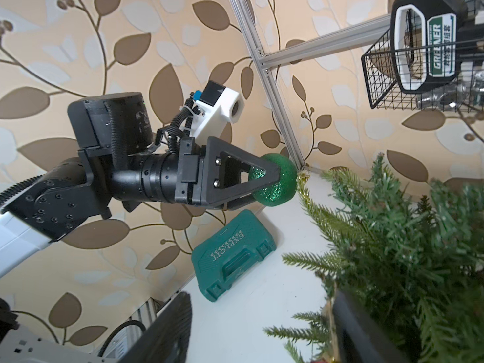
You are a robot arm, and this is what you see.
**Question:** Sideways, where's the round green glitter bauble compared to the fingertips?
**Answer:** It comes to 0.7 in right.

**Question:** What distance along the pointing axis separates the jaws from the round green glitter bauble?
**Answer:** 5.5 in ahead.

